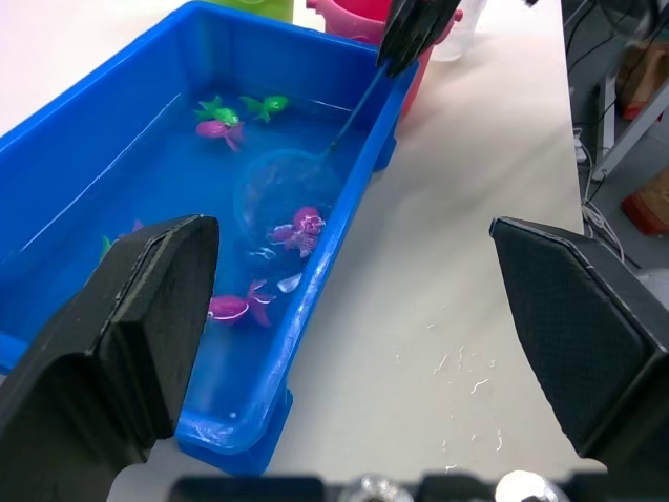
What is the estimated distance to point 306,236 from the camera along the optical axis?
0.28 m

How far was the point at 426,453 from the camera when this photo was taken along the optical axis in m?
0.23

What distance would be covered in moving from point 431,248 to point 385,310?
0.224 feet

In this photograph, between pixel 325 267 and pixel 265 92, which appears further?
pixel 265 92

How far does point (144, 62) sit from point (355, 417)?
28.0cm

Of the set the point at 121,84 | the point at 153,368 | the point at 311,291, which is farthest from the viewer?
the point at 121,84

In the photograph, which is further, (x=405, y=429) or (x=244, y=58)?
(x=244, y=58)

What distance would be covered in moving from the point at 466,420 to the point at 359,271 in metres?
0.12

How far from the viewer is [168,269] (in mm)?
65

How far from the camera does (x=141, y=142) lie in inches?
12.36

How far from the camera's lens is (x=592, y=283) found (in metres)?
0.07

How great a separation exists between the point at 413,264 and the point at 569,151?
0.762 ft

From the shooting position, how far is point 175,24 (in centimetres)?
31.0

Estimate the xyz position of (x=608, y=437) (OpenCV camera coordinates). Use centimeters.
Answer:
(4.3, 2.9, 6.4)

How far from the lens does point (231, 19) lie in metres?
0.32

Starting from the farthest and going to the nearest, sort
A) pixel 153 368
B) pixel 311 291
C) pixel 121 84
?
pixel 121 84, pixel 311 291, pixel 153 368

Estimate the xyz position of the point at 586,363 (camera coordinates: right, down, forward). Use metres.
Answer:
(0.041, 0.018, 0.066)

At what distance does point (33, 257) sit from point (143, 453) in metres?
0.24

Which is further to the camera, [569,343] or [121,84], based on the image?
[121,84]

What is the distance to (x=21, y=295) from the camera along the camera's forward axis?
0.24m

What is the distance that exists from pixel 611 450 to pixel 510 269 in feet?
0.13

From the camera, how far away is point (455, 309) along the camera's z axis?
0.944ft

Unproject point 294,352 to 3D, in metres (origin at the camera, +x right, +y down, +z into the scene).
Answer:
(-0.018, 0.045, 0.183)
